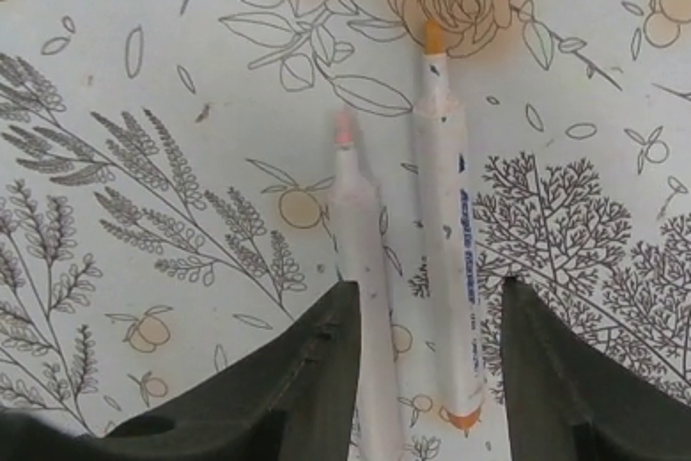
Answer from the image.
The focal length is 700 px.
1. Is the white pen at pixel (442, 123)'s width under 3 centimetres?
Yes
